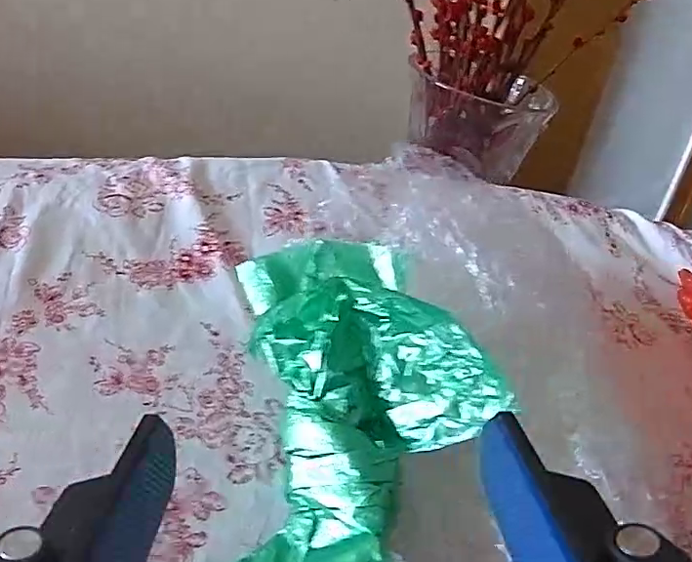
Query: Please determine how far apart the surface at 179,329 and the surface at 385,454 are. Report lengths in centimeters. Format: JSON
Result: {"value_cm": 10.8}
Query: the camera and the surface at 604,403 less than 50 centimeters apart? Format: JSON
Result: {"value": true}
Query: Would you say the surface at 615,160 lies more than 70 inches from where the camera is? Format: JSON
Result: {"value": false}
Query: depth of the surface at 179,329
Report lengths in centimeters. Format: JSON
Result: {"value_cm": 23.5}
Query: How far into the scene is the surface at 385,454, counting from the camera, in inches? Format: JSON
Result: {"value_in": 6.6}
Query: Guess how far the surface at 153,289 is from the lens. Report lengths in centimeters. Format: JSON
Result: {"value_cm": 24.9}
